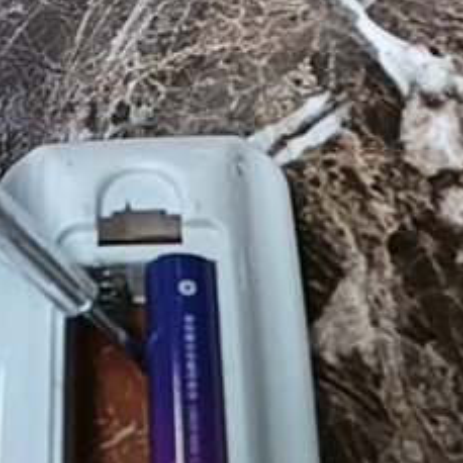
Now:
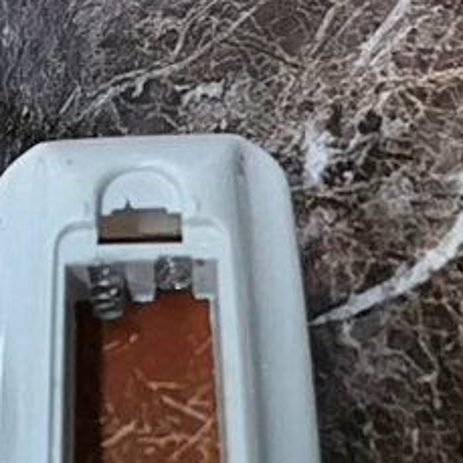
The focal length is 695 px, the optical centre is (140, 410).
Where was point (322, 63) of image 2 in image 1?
[80, 65]
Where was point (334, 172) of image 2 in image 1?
hidden
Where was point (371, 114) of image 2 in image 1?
[121, 104]
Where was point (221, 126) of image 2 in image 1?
[2, 140]
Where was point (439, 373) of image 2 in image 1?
hidden
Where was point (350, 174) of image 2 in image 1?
hidden
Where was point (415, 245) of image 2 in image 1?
hidden
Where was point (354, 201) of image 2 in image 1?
hidden
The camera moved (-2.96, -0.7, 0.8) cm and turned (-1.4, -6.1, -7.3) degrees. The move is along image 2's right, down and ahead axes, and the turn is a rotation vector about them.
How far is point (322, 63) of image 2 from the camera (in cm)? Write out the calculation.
In image 1: (80, 65)
Lens distortion: too large to triangulate
Estimated depth ≈ 14.5 cm
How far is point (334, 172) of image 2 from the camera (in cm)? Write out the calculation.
In image 1: hidden, so can't triangulate
Estimated depth ≈ 14.1 cm
